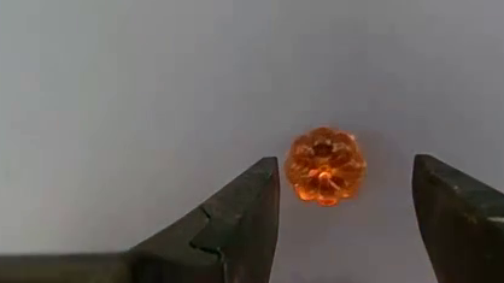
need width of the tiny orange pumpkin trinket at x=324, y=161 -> around 0.022 meters
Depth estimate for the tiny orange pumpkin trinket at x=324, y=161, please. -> around 0.114 meters
